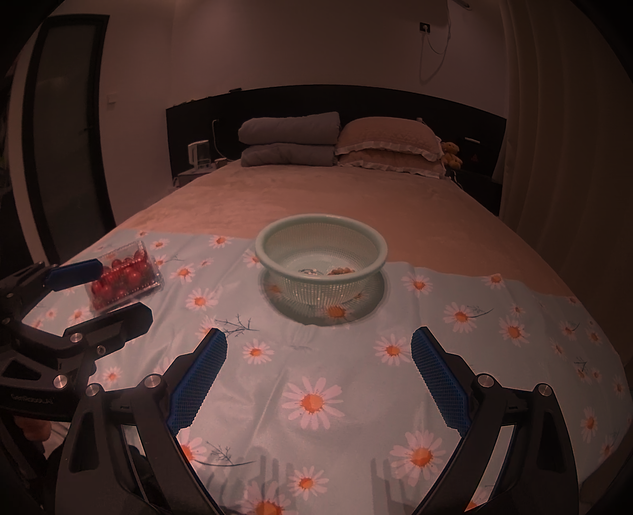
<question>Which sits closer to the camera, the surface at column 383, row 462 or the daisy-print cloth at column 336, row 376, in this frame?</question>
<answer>The surface at column 383, row 462</answer>
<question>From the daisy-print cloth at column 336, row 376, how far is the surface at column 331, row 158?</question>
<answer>Roughly 134.9 centimeters</answer>
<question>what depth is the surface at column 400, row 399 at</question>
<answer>Roughly 23.2 centimeters</answer>
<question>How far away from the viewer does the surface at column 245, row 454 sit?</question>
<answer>Roughly 17.8 centimeters</answer>
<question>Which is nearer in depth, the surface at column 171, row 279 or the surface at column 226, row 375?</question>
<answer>The surface at column 226, row 375</answer>
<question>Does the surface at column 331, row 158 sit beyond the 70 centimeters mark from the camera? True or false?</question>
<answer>True</answer>
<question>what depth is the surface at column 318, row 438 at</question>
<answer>Roughly 19.7 centimeters</answer>
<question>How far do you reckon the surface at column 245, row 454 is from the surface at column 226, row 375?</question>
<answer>Roughly 10.0 centimeters</answer>
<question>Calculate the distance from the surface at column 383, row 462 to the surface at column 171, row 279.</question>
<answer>Roughly 44.8 centimeters</answer>
